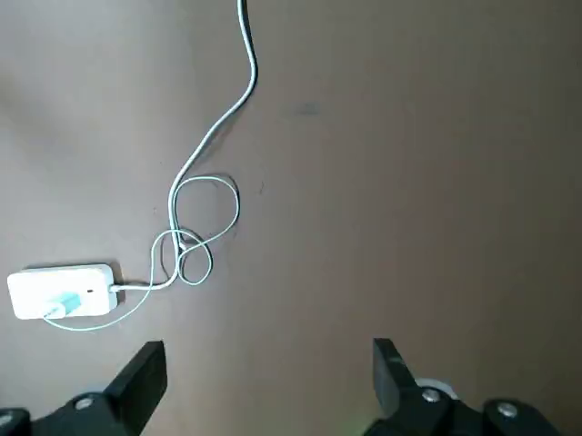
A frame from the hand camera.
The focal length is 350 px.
Any strip in view? Return a boolean.
True
does the surface at (320, 60) exceed 400 millimeters in distance from the camera
Return a boolean.
True
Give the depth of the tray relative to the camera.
No tray visible.
